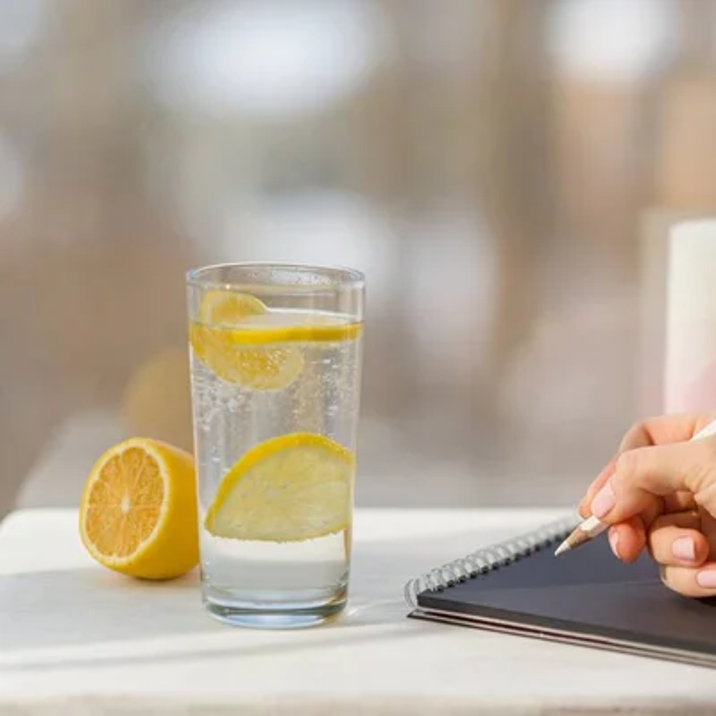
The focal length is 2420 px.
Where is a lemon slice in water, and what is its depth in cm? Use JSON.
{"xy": [285, 491], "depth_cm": 85.0}
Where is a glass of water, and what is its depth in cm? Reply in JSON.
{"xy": [276, 435], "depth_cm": 85.2}
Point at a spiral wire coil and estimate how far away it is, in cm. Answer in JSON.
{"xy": [487, 559], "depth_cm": 92.6}
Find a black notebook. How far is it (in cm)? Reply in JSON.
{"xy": [675, 622], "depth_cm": 84.3}
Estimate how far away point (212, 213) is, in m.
1.093
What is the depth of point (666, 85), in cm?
110.5
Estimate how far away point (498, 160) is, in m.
1.105
